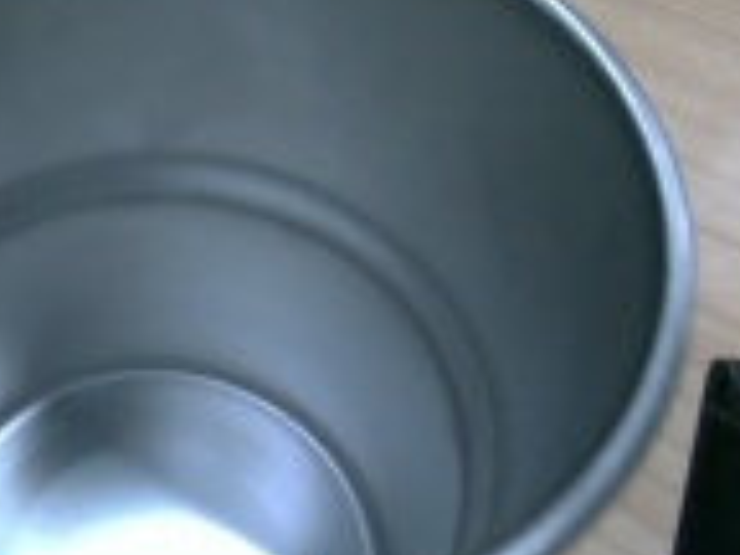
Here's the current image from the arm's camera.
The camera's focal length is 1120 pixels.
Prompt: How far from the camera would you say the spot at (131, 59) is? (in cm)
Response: I'd estimate 12.0 centimeters.

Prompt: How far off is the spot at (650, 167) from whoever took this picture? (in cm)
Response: Roughly 9.2 centimeters.

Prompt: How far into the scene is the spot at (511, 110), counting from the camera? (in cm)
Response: The depth is 9.8 centimeters.

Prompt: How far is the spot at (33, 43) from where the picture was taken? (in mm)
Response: About 113 millimeters from the camera.

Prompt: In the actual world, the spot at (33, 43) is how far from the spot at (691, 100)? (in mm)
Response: Roughly 142 millimeters.

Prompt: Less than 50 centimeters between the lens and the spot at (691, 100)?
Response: yes

